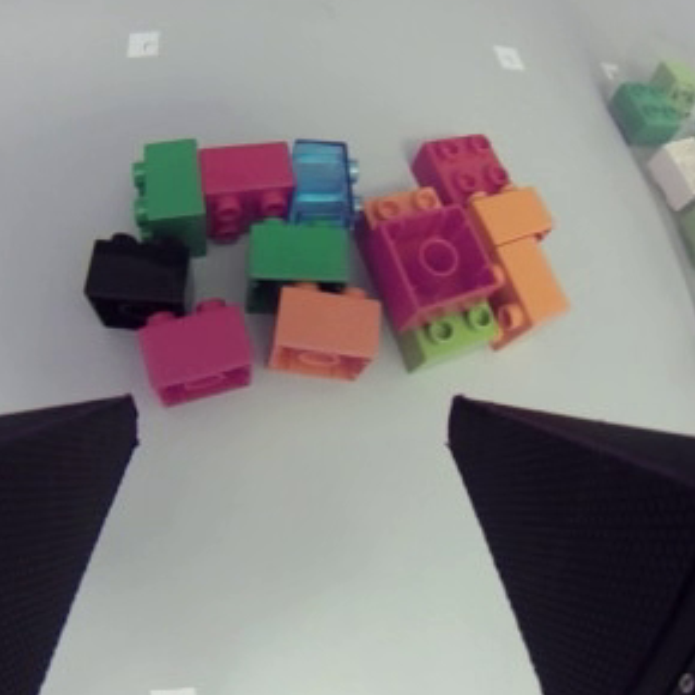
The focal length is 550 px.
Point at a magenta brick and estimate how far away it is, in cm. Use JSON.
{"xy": [195, 346], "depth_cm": 15.6}
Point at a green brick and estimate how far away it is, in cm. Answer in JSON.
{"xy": [168, 190], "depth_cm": 17.6}
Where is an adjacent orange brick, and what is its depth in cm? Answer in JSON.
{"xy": [329, 322], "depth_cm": 16.4}
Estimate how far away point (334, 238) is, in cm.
17.6
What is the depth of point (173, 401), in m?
0.169
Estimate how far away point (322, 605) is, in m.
0.155
